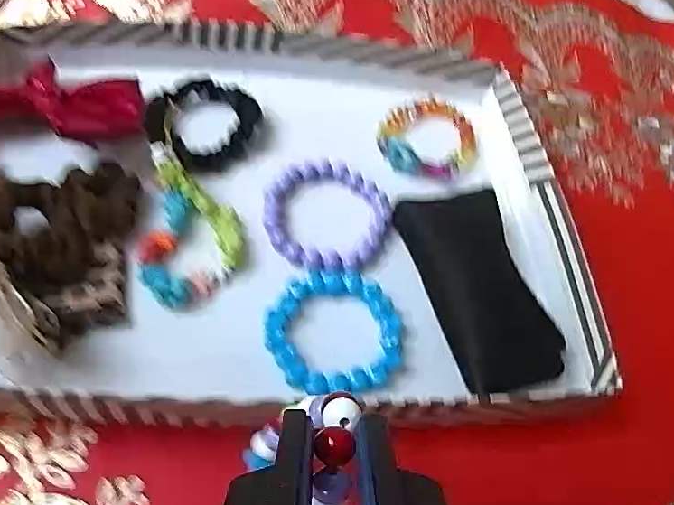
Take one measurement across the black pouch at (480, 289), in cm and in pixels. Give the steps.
True span: about 4.4 cm
Endpoints: (433, 311), (518, 273)
Span in pixels = sqrt((518 - 433)^2 + (311 - 273)^2) = 93 px
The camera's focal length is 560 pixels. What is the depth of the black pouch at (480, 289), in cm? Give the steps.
Distance = focal length * true span / span in pixels = 560 * 4.4 / 93 = 26.5 cm
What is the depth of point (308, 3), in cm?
36.0
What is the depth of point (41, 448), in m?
0.199
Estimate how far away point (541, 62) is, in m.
0.411
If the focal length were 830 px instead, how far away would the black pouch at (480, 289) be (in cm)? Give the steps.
Distance = focal length * true span / span in pixels = 830 * 4.4 / 93 = 39.3 cm
